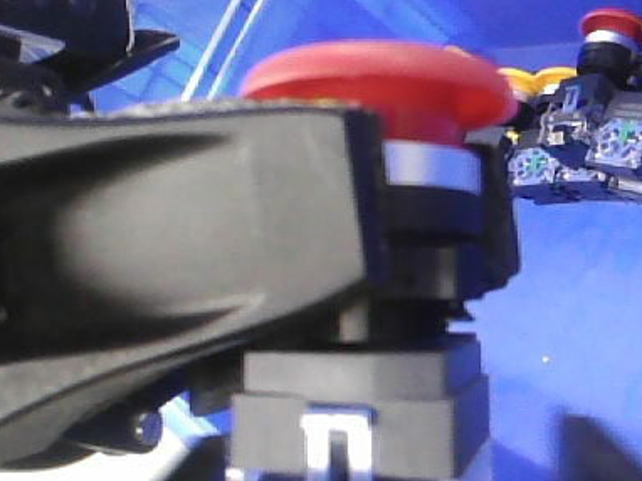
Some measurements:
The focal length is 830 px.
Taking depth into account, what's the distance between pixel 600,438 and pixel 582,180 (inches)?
They're about 14.1in apart.
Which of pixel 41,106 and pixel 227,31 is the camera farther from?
Pixel 227,31 is deeper.
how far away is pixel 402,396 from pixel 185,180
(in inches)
roughly 1.4in
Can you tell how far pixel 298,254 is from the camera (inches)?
It's 3.7in away.
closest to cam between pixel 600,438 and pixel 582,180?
Pixel 600,438 sits closer.
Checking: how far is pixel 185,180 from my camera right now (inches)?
Maybe 3.9in.
